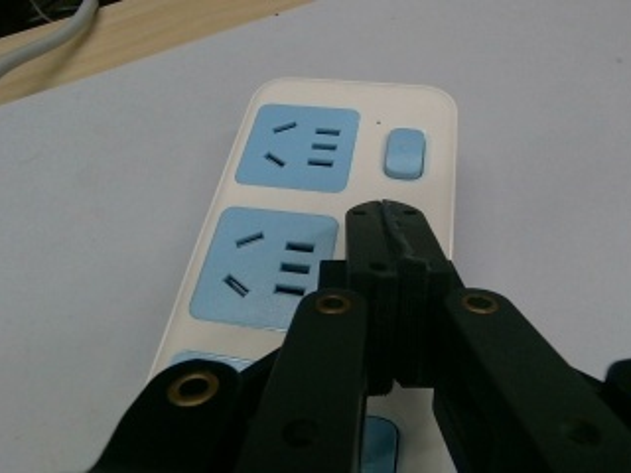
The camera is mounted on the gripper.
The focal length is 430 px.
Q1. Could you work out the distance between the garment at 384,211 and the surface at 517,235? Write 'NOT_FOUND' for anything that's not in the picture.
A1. NOT_FOUND

Q2. what depth is the surface at 267,56 at
A2. about 20.3 cm

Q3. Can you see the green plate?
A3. nope

Q4. How far away from the viewer does the surface at 379,284 sit?
A4. about 7.5 cm

Q5. How far away does the small blue switch at 403,154 sit from the point where this was shot? Write 'NOT_FOUND' for anything that's not in the picture.
A5. about 12.5 cm

